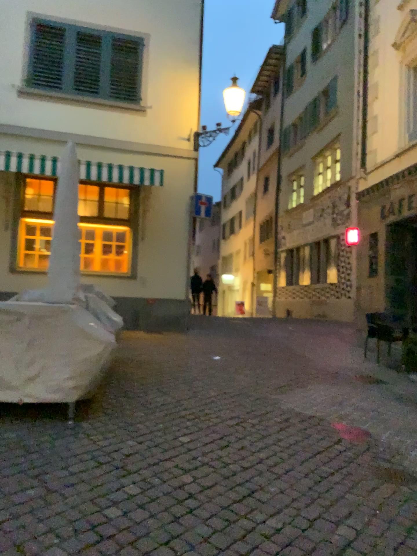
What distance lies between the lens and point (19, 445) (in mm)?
3244

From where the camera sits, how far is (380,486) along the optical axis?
3098 mm

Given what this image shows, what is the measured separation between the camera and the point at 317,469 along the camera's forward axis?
10.8 feet

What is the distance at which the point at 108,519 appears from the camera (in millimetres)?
2439

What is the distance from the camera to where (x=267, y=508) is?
2686mm

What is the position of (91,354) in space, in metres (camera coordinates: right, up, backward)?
(-0.96, -0.68, -3.86)

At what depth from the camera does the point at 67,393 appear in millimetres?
3795

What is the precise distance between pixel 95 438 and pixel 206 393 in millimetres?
1710

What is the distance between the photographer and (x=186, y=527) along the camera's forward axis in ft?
7.94

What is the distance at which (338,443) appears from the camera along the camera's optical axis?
384 cm

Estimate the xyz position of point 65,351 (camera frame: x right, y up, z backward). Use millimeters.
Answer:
(-1170, -656, -3826)

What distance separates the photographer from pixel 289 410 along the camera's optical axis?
4.61 m

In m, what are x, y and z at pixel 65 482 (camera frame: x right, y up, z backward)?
(-0.85, -1.26, -2.78)

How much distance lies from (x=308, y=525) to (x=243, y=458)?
2.80 ft
